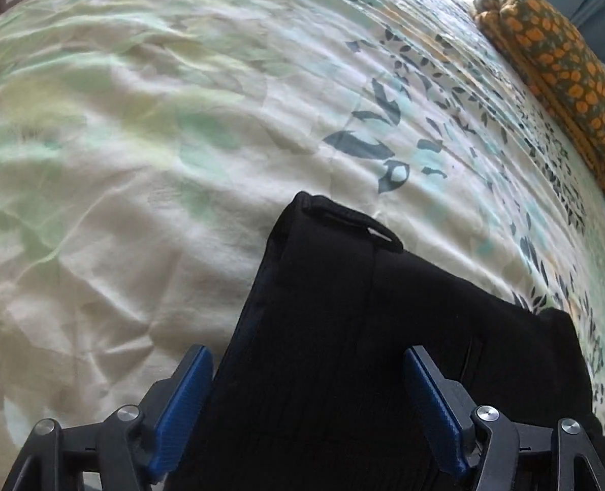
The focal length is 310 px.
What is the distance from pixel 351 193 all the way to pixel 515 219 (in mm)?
228

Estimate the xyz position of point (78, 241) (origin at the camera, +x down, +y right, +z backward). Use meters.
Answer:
(-0.004, -0.104, -0.119)

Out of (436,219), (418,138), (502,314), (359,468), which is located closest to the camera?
(359,468)

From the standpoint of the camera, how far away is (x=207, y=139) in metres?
0.17

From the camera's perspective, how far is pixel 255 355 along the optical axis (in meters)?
0.10

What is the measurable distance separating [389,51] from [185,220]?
1.050 ft

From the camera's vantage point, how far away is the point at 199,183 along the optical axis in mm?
157

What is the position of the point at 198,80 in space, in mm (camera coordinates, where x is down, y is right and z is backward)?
(-116, -72, -188)

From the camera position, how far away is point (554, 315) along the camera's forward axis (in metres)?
0.22

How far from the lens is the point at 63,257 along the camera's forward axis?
0.11 m

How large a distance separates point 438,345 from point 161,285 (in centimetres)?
12.3

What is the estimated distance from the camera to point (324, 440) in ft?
0.31

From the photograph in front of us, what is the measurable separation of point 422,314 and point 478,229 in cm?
16.5

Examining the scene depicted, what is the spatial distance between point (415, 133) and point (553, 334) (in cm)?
22.0

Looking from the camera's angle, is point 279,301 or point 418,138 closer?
point 279,301

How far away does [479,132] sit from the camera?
0.33 metres

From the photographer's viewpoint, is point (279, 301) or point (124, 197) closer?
point (279, 301)

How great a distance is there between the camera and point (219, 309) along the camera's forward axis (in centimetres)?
13.5

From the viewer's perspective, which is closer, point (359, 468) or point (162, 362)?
point (359, 468)

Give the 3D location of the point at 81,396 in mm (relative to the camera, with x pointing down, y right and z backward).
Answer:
(61, -92, -94)

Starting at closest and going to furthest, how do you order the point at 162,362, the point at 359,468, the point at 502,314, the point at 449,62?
the point at 359,468 → the point at 162,362 → the point at 502,314 → the point at 449,62

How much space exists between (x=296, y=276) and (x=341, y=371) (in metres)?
0.04

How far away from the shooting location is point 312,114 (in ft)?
0.71
